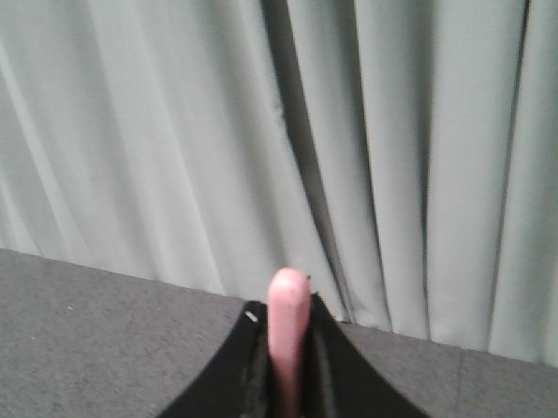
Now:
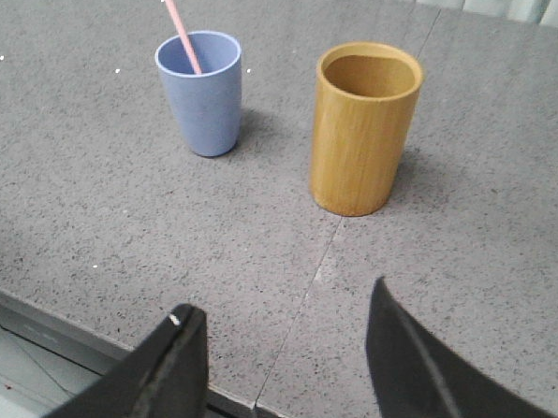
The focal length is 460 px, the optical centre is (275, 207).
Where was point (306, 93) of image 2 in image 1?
out of view
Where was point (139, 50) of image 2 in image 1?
out of view
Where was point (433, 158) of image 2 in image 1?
out of view
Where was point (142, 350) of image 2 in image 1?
on the gripper
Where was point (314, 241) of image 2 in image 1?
out of view
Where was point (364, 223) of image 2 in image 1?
out of view
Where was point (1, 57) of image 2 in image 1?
out of view
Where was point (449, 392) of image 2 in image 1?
on the gripper
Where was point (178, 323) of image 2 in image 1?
on the gripper
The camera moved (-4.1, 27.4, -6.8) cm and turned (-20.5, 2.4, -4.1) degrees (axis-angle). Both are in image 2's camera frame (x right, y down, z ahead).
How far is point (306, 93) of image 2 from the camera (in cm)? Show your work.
Same point in image 1: out of view, so can't triangulate
Depth by eye ~ 56.3 cm
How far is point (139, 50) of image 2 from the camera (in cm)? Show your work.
Same point in image 1: out of view, so can't triangulate
Depth by eye ~ 63.3 cm
